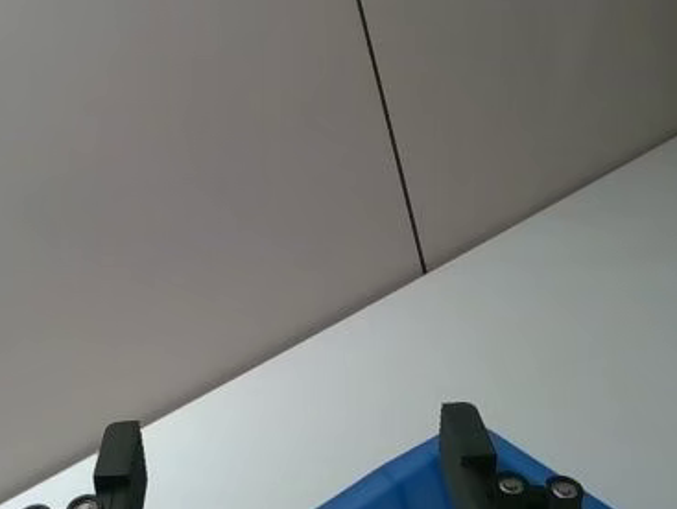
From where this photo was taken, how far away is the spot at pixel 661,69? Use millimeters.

About 775 mm from the camera.

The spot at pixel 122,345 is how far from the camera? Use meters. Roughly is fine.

The depth is 0.53 m.

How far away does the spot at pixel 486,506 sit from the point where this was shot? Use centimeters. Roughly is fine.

Somewhere near 16 cm.

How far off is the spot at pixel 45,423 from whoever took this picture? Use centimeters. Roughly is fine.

It's 51 cm away.

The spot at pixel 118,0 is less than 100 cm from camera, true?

yes

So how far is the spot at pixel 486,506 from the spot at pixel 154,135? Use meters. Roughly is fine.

Approximately 0.41 m.

